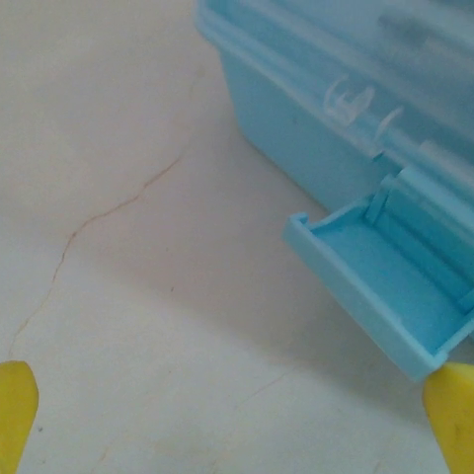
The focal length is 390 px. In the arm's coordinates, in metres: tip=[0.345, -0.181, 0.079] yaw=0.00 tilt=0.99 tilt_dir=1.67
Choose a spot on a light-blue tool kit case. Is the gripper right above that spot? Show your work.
Light-blue tool kit case: pixel (423, 201)
Spot straight below the gripper: (255, 410)
Error right in the picture ≈ 0.053 m
Error up in the picture ≈ 0.040 m
Picture right, in the arm's axes = (cos(yaw), sin(yaw)) = (cos(0.00), sin(0.00)) = (1.000, 0.000)
Picture up, in the arm's axes = (-sin(yaw), cos(yaw)) = (0.000, 1.000)
Move = error right × picture right + error up × picture up = 0.053 × (1.000, 0.000) + 0.040 × (0.000, 1.000) = (0.053, 0.040) m
Target = tip + move = (0.345, -0.181) + (0.053, 0.040) = (0.398, -0.141) m
Distance to move = √(0.053² + 0.040²) = 0.066 m
Lined up (within 0.02 m)? 0.066 ≥ 0.02, so no
